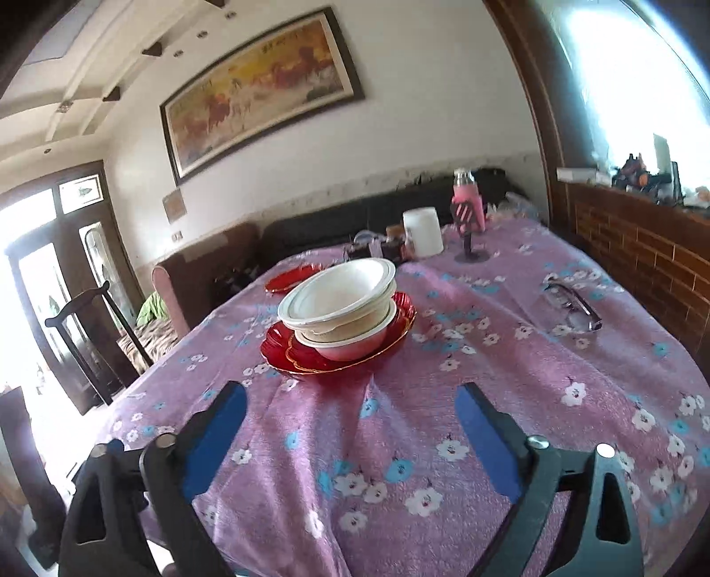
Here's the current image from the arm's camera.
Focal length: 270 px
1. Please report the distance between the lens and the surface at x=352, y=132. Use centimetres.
164.4
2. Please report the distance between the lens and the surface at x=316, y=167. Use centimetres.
182.0
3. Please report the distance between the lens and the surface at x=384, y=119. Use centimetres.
155.5
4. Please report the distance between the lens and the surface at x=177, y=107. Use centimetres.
170.6
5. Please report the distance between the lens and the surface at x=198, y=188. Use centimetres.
208.0
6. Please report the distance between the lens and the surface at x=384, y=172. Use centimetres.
174.3
